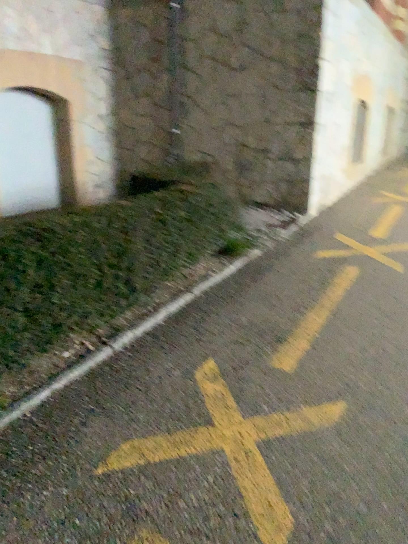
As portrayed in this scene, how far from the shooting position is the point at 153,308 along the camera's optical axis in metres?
3.13

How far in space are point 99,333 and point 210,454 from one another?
1.07m

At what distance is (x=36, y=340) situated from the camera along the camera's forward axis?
2305 millimetres

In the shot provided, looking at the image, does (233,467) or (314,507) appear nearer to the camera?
(314,507)

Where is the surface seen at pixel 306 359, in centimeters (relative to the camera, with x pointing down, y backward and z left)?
(55, -267, -61)

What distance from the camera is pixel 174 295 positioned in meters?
3.38

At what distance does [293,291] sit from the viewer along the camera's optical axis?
3633 mm

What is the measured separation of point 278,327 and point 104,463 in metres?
1.61

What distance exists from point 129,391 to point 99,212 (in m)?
1.10

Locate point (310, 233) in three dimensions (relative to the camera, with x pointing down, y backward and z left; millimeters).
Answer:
(-356, -4965, -1183)

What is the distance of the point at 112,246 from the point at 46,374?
0.79 metres

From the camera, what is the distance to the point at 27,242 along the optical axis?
2361mm

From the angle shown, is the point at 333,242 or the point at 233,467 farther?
the point at 333,242

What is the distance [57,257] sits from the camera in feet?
7.94

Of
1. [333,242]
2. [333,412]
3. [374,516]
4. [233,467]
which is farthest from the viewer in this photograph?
[333,242]

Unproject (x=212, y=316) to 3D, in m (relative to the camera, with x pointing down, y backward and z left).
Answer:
(0.36, -3.16, -0.07)

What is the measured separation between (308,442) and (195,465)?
1.71 feet

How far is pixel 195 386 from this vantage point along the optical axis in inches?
93.7

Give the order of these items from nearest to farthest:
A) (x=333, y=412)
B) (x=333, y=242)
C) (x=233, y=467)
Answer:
(x=233, y=467) → (x=333, y=412) → (x=333, y=242)

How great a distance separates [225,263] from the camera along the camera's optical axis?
4.00 meters

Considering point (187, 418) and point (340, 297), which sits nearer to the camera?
point (187, 418)

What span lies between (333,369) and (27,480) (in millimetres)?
1653

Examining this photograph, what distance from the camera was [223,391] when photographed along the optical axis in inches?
89.7
